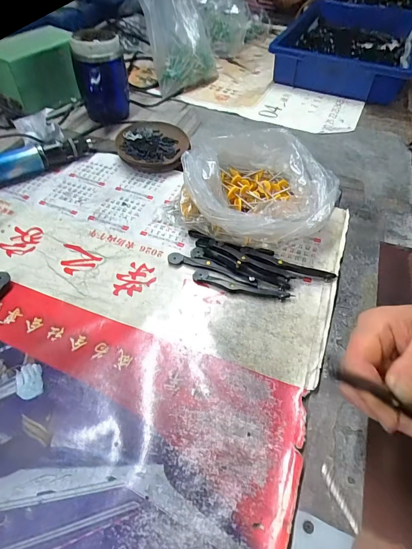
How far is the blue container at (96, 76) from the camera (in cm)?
56.9
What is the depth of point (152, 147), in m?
0.540
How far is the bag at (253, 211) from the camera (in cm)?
43.7
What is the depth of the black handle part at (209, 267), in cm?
40.5
